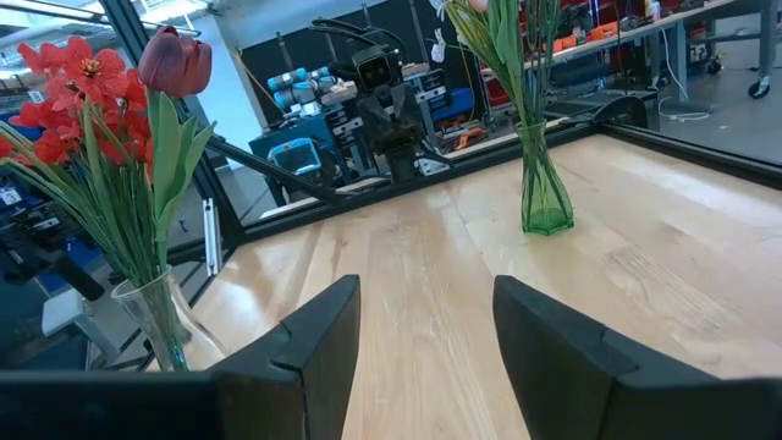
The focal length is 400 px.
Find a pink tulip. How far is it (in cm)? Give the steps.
Pixel: (175, 65)
Edges: (164, 91), (190, 38)
Size in the image = √((190 − 164)² + (91 − 38)²) = 59 px
Real size ≈ 4.6 cm
Depth = focal length × real size / size in the image = 400 × 4.6 / 59 = 31.2 cm
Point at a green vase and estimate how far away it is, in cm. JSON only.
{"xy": [546, 208], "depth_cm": 46.4}
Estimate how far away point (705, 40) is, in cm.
342.1
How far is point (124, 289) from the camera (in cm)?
30.9
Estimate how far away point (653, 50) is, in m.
3.36
